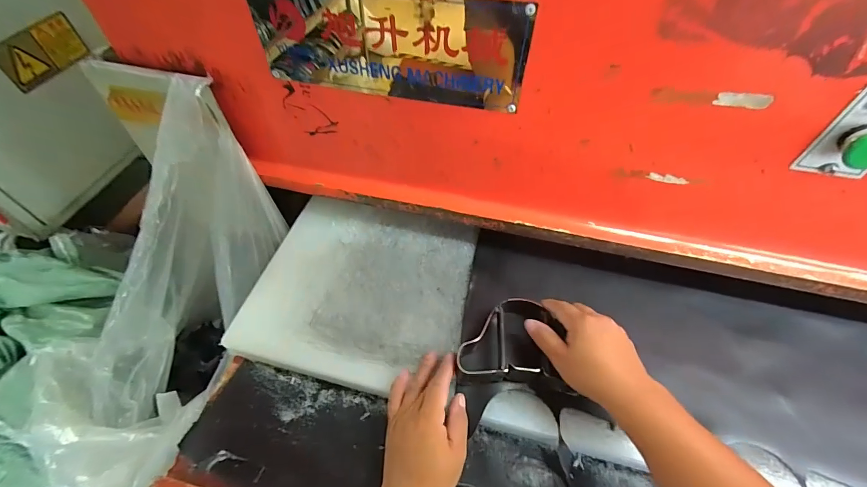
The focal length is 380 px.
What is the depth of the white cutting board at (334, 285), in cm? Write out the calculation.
Endpoints: (257, 280), (460, 337)
True span ≈ 28.2 cm
Span in the image = √((460 − 257)² + (337 − 280)²) = 211 px
Depth = focal length × true span / span in the image = 380 × 28.2 / 211 = 50.8 cm
